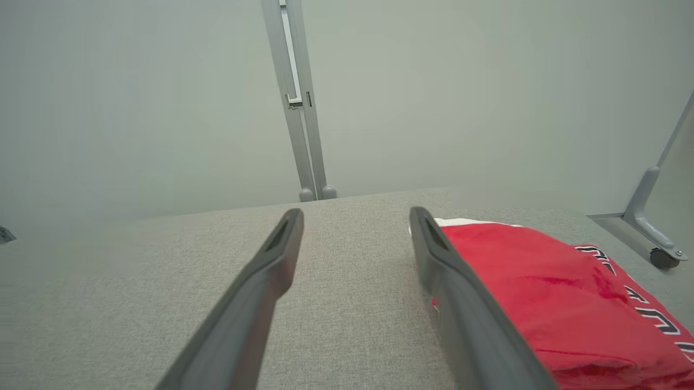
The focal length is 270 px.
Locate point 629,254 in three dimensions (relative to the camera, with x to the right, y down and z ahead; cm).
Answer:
(33.8, 7.3, 30.6)

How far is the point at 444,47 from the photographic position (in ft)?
2.01

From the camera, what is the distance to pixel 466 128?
0.71 m

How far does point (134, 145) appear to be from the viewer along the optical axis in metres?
0.68

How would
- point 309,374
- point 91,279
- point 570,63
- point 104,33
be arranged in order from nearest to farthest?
point 309,374 → point 91,279 → point 104,33 → point 570,63

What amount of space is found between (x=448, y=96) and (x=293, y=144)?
413mm

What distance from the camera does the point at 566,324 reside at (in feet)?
0.55

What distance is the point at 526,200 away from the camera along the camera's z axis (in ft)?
1.42

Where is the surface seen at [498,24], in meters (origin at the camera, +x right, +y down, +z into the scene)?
(0.342, -0.384, 0.591)

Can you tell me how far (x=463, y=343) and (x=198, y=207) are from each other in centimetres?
85.5

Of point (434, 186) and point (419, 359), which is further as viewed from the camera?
point (434, 186)

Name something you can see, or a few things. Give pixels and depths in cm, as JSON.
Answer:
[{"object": "garment", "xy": [541, 287], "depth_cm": 20.6}]

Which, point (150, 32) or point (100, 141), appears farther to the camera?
point (100, 141)

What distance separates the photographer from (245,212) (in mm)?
475

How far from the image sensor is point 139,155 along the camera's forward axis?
2.287 ft

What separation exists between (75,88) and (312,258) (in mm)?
740

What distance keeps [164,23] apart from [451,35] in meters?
0.63

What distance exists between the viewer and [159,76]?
60.9 cm
